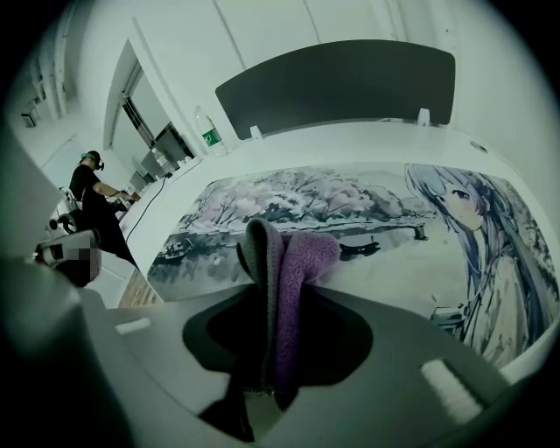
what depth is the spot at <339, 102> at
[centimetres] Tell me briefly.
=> Roughly 30.7cm.
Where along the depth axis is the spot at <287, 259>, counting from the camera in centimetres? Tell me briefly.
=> Somewhere near 9.4cm.
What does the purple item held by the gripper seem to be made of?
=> It seems to be made of soft, fuzzy fabric, like a towel.
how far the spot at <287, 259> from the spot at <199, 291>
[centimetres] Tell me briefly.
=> ~13.6cm
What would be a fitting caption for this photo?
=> A robot gripper holds a folded cloth above a white table with an anime-style illustrated mat.
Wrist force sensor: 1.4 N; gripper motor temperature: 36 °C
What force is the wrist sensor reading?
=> 1.4 N
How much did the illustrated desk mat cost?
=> The photo doesn't show a price, so I can't tell what the mat cost.
